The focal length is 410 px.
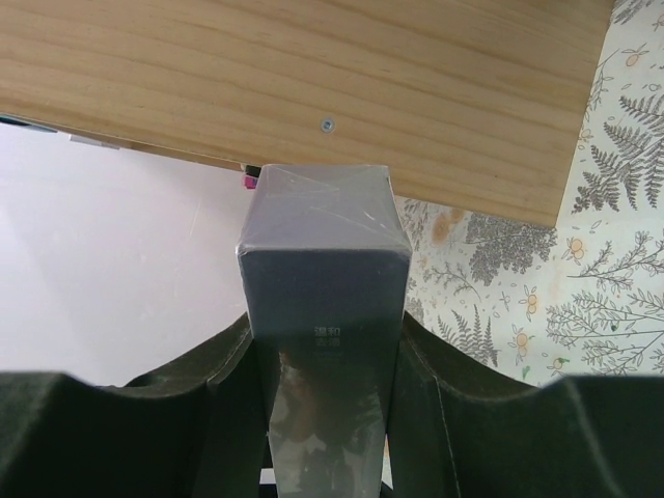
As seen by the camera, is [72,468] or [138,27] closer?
[72,468]

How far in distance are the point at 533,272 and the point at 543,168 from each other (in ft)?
0.296

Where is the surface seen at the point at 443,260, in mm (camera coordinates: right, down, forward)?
(137, 9, 503)

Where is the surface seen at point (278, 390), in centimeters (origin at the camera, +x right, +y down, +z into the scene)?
(-1.5, 3.8, 11.4)

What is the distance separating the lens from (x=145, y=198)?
32.94 inches

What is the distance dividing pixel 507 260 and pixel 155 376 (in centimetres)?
37.3

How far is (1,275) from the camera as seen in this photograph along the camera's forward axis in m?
0.752

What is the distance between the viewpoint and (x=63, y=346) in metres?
0.768

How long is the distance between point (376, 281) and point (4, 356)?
910 millimetres

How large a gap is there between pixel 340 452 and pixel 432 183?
0.222m

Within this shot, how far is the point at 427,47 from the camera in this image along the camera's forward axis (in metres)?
0.287

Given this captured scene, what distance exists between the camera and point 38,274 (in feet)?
2.521

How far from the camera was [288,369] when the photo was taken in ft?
0.358

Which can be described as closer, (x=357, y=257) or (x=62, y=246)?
(x=357, y=257)

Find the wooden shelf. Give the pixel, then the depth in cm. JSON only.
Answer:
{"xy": [311, 73], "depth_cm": 27.2}

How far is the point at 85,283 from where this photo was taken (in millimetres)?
788

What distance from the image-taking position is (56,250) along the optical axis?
2.557 ft

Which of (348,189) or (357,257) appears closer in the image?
(357,257)
